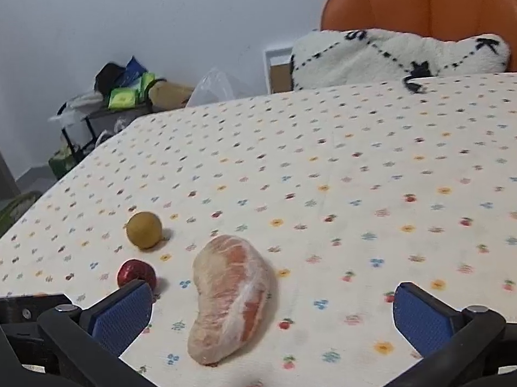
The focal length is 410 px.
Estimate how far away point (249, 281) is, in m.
0.207
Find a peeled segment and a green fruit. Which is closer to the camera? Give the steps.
Peeled segment: pixel (230, 274), depth ≈ 21.4 cm
Green fruit: pixel (145, 227), depth ≈ 27.8 cm
Depths: 21.4 < 27.8
Answer: peeled segment
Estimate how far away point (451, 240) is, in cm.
21.9
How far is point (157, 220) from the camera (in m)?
0.285
